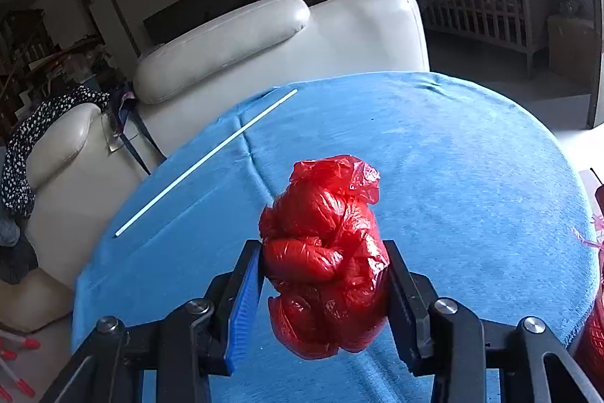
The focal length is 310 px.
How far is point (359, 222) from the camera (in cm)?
11.3
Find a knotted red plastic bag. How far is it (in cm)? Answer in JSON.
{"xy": [324, 254], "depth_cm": 10.4}
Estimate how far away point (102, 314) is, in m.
0.373
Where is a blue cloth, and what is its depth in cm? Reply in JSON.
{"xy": [481, 206], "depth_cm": 33.3}
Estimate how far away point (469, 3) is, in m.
1.755
